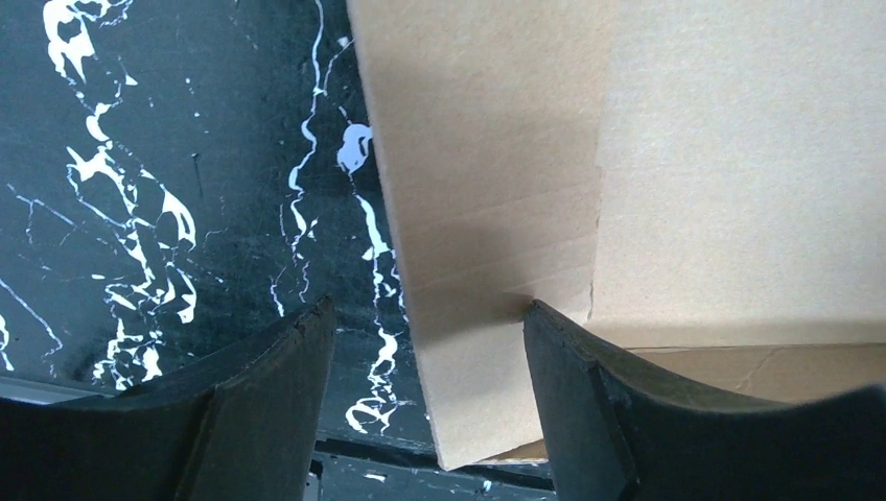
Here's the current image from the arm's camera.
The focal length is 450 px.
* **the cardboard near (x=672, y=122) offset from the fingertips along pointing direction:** 0.056 m
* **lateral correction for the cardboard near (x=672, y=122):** right
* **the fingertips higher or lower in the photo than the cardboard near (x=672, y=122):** lower
